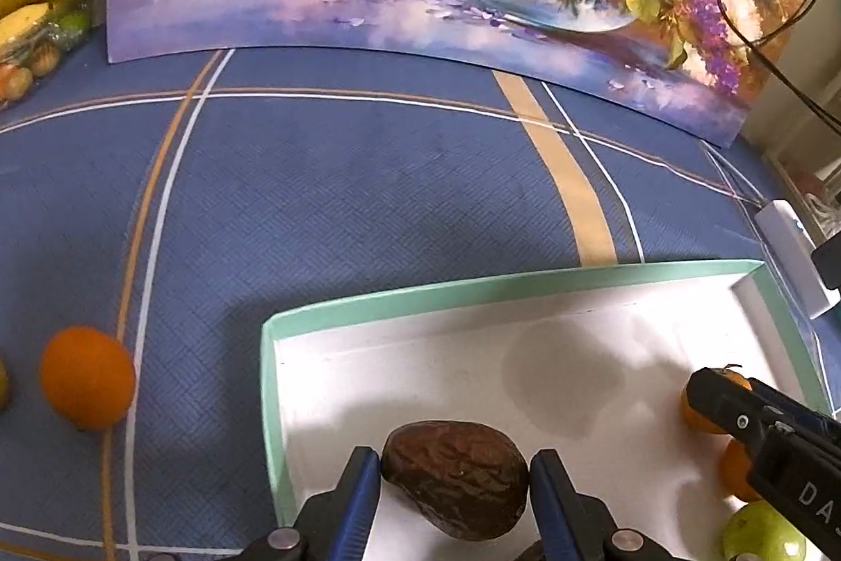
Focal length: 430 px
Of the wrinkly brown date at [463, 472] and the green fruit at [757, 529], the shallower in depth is the wrinkly brown date.
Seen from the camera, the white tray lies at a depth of 7 inches.
